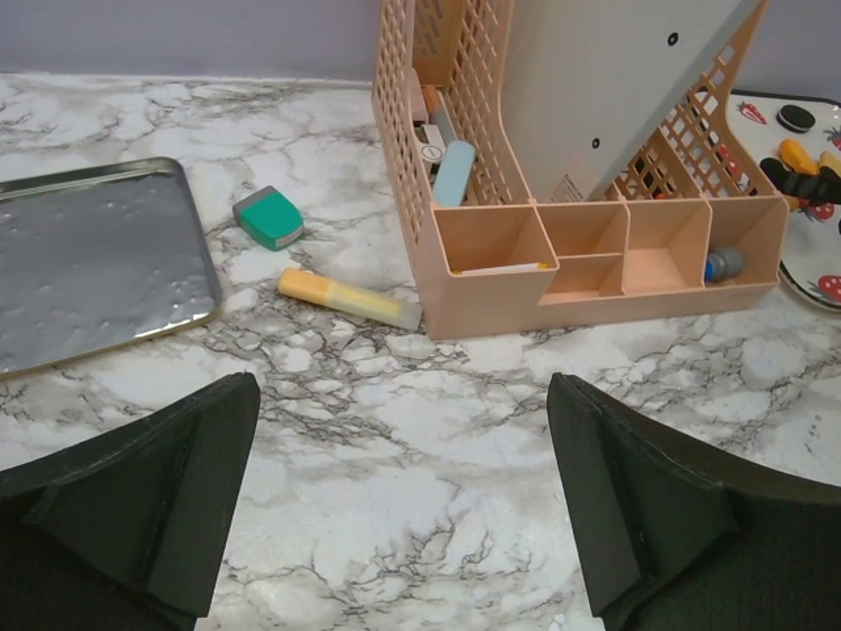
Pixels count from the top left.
To get the peach plastic organiser seen at (623, 255) out of the picture by the longest sideways route, do I slide it right or left?
left
Suppose the green eraser seen at (267, 216) gets nudged to the left in the picture; would it end up more centred?
no
If the gripper visits the yellow marker seen at (296, 283) and then comes home, is the outward part of the trip rightward as seen from the wrist camera?
no
